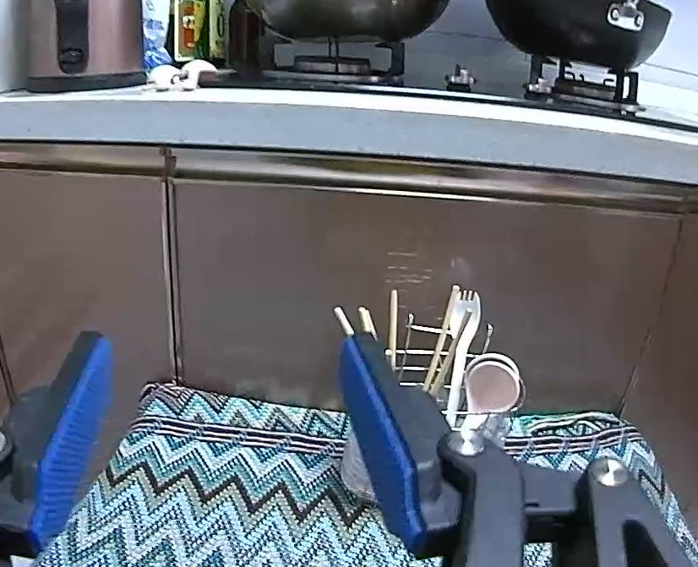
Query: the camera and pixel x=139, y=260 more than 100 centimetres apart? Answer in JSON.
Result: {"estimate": false}
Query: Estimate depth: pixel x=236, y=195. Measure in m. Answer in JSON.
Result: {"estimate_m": 0.481}
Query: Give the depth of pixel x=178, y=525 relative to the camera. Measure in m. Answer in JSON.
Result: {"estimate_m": 0.409}
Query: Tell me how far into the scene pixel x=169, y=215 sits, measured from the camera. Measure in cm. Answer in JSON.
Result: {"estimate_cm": 49.0}
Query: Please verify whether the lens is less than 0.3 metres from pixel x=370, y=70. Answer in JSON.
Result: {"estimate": false}
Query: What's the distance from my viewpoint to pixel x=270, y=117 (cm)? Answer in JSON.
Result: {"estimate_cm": 44.1}
